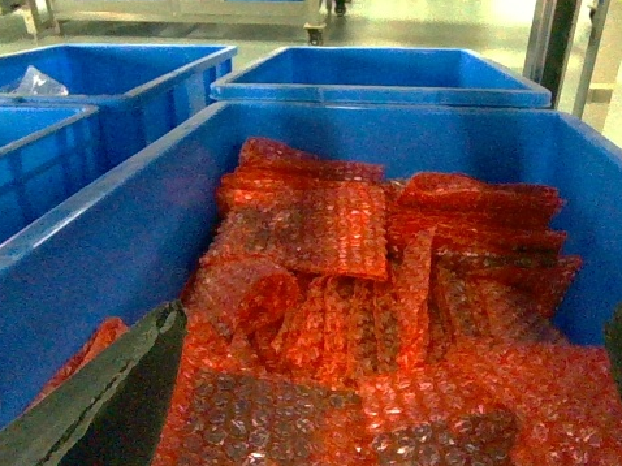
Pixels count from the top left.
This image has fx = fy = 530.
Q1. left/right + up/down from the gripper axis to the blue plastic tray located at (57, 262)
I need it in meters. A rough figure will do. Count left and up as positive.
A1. (0.15, -0.08)

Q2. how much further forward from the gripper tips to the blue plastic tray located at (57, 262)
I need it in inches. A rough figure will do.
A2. 5

